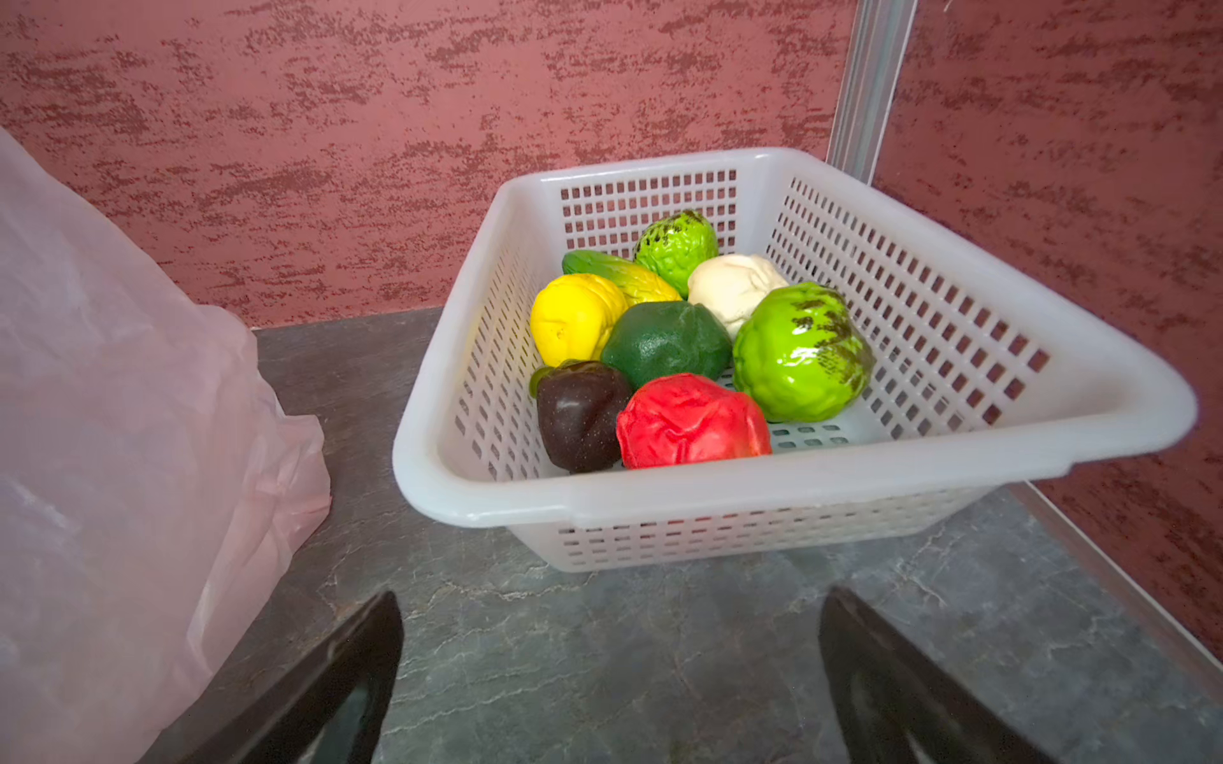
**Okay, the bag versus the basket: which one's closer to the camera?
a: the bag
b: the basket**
b

